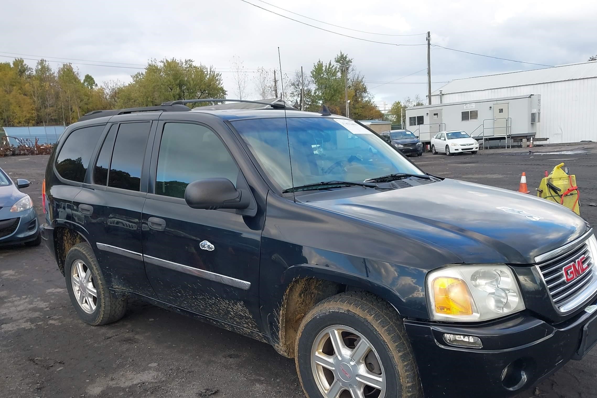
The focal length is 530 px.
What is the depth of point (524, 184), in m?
9.297
